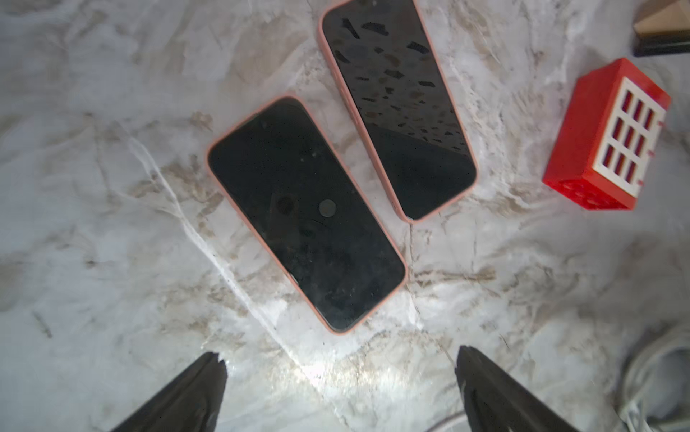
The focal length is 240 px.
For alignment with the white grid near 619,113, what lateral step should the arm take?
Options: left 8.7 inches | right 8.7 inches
right 8.7 inches

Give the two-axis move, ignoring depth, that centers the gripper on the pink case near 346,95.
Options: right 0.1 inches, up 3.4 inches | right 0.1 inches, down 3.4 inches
right 0.1 inches, up 3.4 inches

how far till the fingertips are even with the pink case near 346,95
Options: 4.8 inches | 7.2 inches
4.8 inches

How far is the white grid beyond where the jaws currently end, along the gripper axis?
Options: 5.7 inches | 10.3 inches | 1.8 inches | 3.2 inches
5.7 inches

